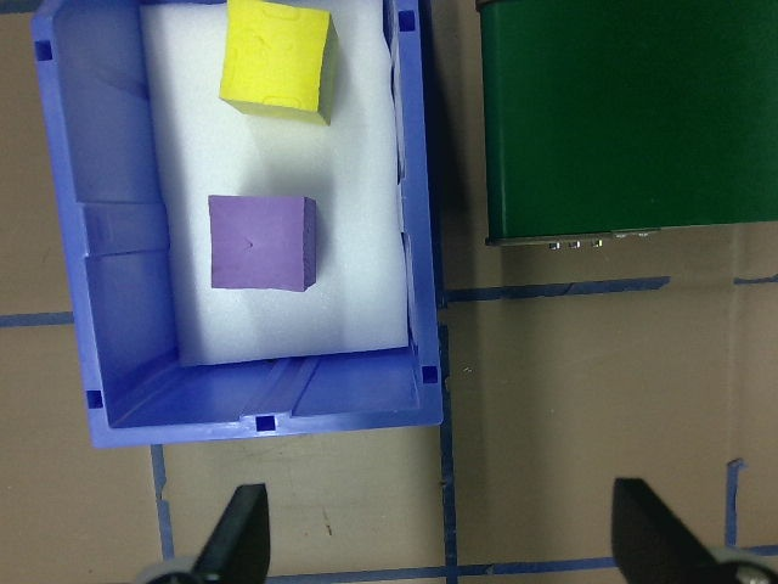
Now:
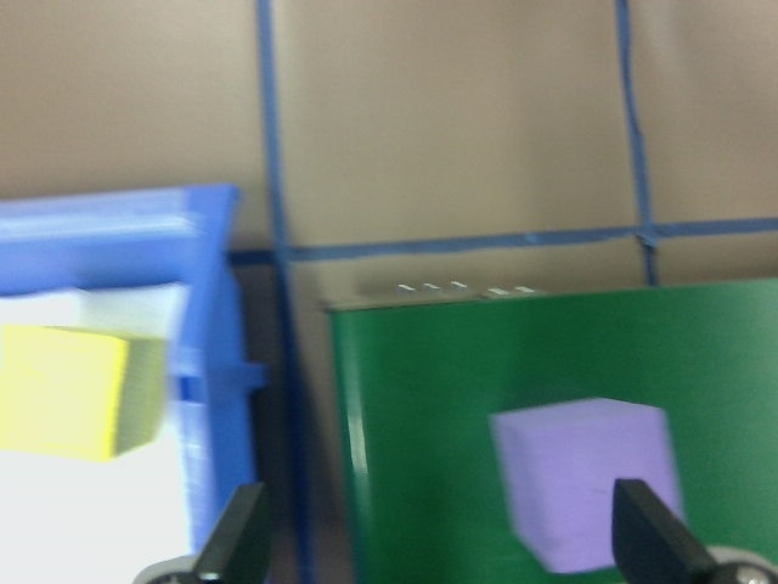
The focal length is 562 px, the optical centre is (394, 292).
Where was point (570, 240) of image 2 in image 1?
out of view
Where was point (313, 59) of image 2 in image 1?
out of view
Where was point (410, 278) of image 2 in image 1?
out of view
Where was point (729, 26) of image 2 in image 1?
out of view
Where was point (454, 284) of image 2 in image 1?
out of view
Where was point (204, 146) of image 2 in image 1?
out of view
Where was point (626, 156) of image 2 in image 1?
out of view
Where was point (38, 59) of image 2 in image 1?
out of view
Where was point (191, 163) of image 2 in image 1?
out of view
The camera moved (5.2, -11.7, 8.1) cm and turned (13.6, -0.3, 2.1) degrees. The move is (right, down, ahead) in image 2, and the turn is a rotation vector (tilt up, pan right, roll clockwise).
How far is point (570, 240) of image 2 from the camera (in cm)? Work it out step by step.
Same point in image 1: out of view, so can't triangulate
Depth: about 36.9 cm
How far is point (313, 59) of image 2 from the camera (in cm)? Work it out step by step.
Same point in image 1: out of view, so can't triangulate
Depth: about 38.0 cm
